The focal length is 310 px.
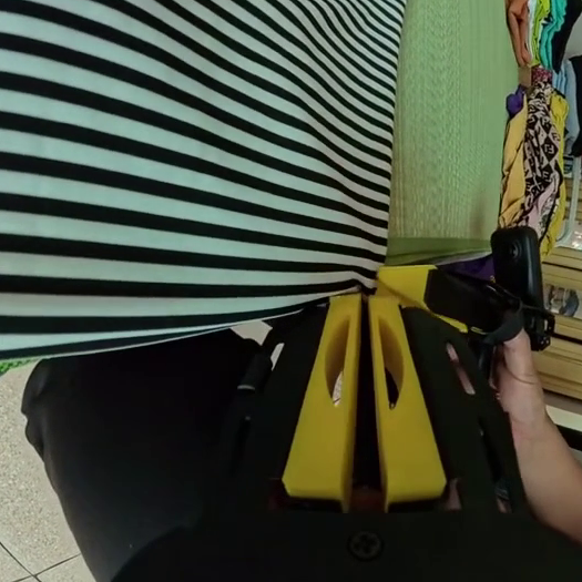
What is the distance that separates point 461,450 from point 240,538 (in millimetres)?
52

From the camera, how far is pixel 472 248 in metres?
0.46

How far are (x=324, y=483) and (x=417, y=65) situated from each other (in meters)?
0.33

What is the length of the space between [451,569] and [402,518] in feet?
0.04

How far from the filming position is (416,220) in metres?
0.28

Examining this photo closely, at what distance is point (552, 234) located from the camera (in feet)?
2.46

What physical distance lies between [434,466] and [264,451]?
0.04 m

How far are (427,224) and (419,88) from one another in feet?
0.46

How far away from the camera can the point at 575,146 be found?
0.93 m

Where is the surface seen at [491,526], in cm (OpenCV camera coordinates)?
(3.5, 4.4, 3.9)

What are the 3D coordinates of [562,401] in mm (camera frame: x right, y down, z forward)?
(1676, 699, 1374)

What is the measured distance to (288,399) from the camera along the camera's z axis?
3.19 inches

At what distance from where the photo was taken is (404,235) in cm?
25.9

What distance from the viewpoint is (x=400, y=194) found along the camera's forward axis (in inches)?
9.79

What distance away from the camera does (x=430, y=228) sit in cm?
30.5

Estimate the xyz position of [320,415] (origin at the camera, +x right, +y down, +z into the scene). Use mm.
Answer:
(7, 31, 75)

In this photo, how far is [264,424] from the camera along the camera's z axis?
0.08 metres
